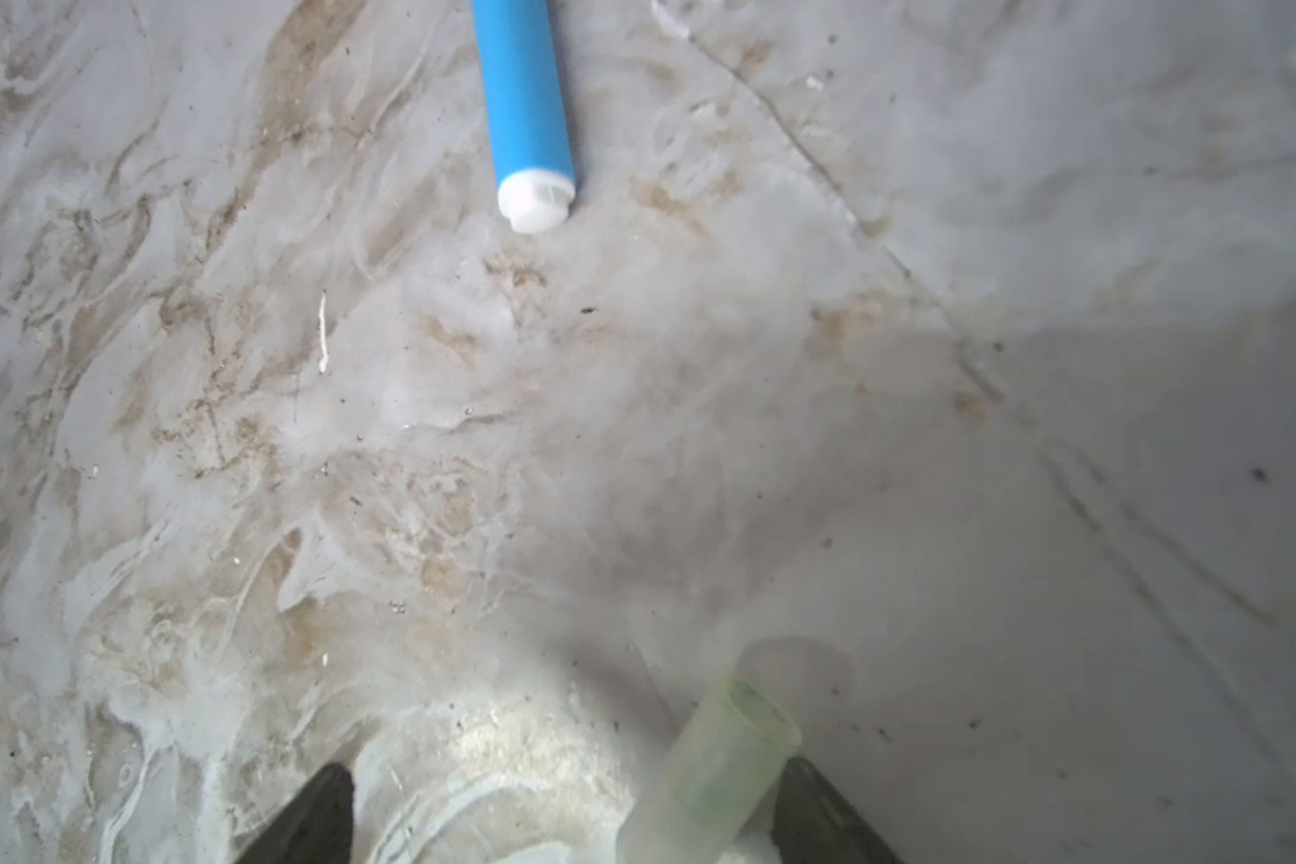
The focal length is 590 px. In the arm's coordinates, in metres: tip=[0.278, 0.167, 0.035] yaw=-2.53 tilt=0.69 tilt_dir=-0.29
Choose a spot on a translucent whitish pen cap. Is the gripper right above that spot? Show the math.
Translucent whitish pen cap: pixel (534, 194)
Spot straight below the gripper: (619, 745)
Gap right in the picture ≈ -0.011 m
Gap up in the picture ≈ 0.097 m
Picture right, in the arm's axes = (cos(yaw), sin(yaw)) = (cos(-2.53), sin(-2.53)) = (-0.819, -0.574)
Picture up, in the arm's axes = (-sin(yaw), cos(yaw)) = (0.574, -0.819)
Move = gap right × picture right + gap up × picture up = -0.011 × (-0.819, -0.574) + 0.097 × (0.574, -0.819) = (0.065, -0.073) m
Goal = tip + move = (0.278, 0.167) + (0.065, -0.073) = (0.343, 0.094) m
Distance to move = √(0.065² + (-0.073)²) = 0.098 m
Lined up (within 0.02 m)? 0.098 ≥ 0.02, so no
